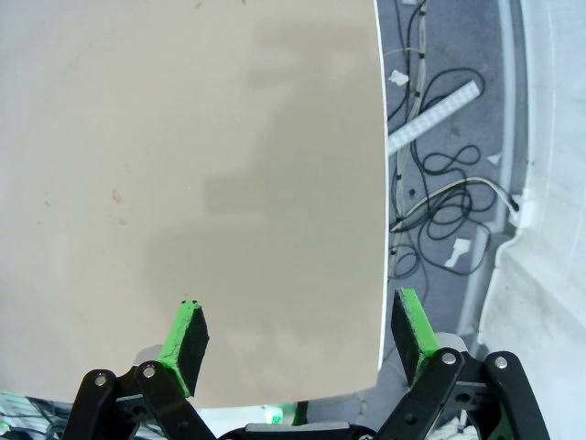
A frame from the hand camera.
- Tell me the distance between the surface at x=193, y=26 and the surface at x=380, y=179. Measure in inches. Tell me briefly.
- My estimate is 7.5 inches.
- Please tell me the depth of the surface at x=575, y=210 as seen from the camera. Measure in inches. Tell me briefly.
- 33.5 inches from the camera.
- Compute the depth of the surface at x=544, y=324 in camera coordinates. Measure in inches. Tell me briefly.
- Looks like 39.3 inches.
